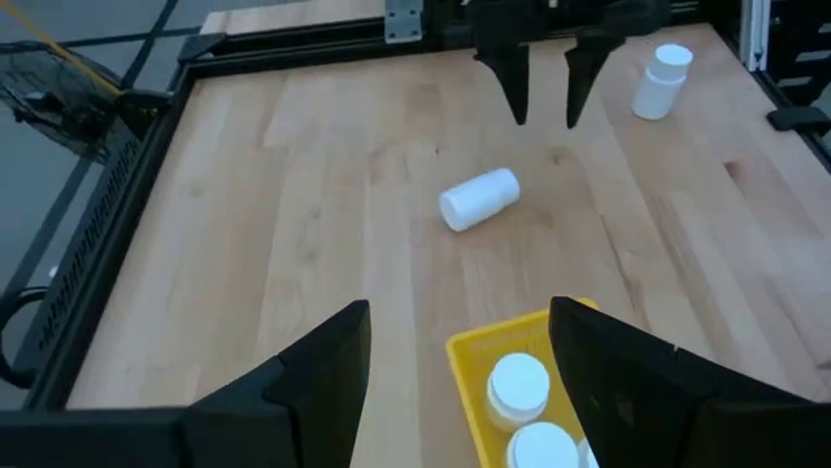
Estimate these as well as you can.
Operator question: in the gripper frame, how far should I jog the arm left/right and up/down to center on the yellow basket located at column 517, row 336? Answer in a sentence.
The in-plane displacement from the gripper axis to the yellow basket located at column 517, row 336 amounts to 7.0 cm right and 13.8 cm down.
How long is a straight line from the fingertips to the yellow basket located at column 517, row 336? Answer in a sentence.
The yellow basket sits 25.2 cm from the gripper's fingertips.
